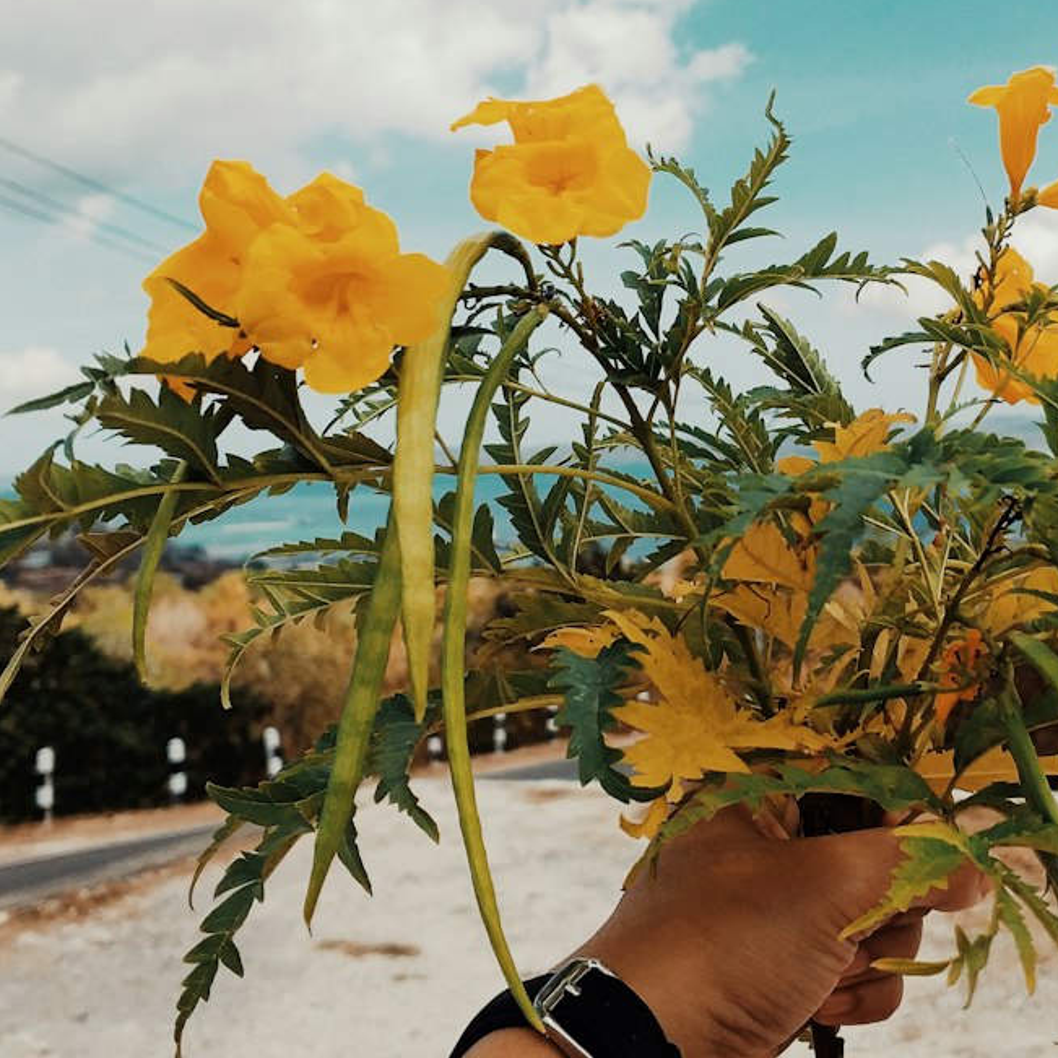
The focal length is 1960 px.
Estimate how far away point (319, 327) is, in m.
0.462
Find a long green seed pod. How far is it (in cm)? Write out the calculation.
Location: (460, 650)
Edges: (525, 1014), (532, 306)
Apparent size = √((532 − 525)² + (1014 − 306)²) = 708 px
True size ≈ 15.1 cm
Distance from the camera = focal length × true size ÷ apparent size = 1960 × 15.1 ÷ 708 = 41.8 cm
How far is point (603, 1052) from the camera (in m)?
0.525
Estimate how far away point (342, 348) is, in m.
0.461
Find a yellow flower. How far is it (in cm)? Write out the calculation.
Location: (335, 290)
Edges: (301, 189), (368, 382)
Apparent size = √((368 − 301)² + (382 − 189)²) = 204 px
True size ≈ 4.8 cm
Distance from the camera = focal length × true size ÷ apparent size = 1960 × 4.8 ÷ 204 = 46.1 cm
